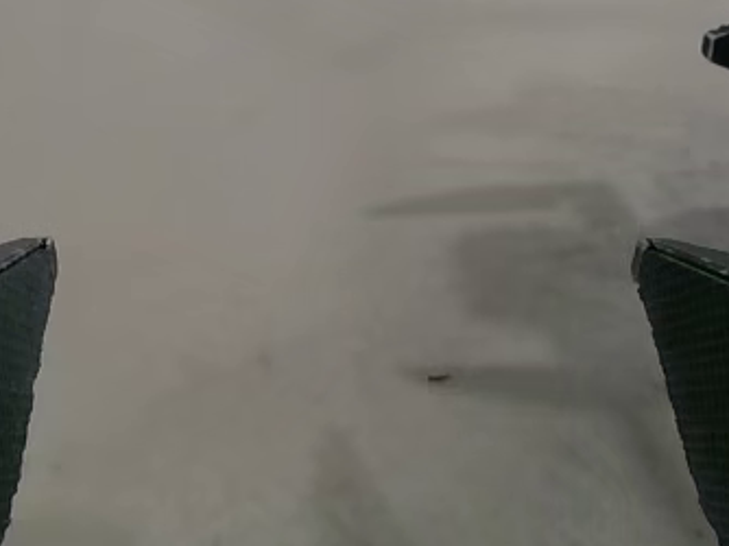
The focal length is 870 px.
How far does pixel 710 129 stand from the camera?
1.093ft

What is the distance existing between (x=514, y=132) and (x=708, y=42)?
0.148 meters

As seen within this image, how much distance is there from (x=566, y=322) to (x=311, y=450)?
81mm

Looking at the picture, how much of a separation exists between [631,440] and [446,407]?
43 millimetres

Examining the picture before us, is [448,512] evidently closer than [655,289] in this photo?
No

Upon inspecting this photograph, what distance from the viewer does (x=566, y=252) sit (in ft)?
0.881

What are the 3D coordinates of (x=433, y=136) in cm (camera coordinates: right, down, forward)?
(2.7, -5.3, 33.5)

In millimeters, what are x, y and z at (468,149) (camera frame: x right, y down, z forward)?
(39, -47, 325)

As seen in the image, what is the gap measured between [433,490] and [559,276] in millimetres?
88

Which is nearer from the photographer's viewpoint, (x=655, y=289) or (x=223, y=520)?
(x=655, y=289)

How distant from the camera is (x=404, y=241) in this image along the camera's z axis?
276 millimetres

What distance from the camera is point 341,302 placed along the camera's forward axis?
9.88 inches

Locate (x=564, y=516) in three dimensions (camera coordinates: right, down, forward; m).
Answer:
(0.042, 0.051, 0.191)

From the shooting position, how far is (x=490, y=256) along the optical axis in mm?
268

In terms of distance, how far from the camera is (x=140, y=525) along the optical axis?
19.0 centimetres

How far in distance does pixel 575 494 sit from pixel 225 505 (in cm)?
7.6

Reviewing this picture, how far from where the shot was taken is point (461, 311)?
0.248m

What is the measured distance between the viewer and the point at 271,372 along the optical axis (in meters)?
0.229

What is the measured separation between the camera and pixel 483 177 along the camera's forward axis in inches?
12.10

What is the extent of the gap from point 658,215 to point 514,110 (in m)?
0.088

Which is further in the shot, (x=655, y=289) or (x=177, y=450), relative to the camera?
(x=177, y=450)
